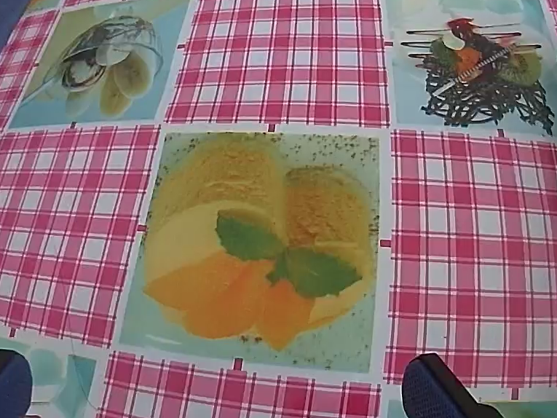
open gripper how much for the orange at (x=284, y=319)?
A) 0.5 centimeters
B) 4.3 centimeters
C) 2.1 centimeters
D) 1.0 centimeters
C
Estimate the camera's range to the orange at (x=284, y=319).
A) 18.9 centimeters
B) 26.7 centimeters
A
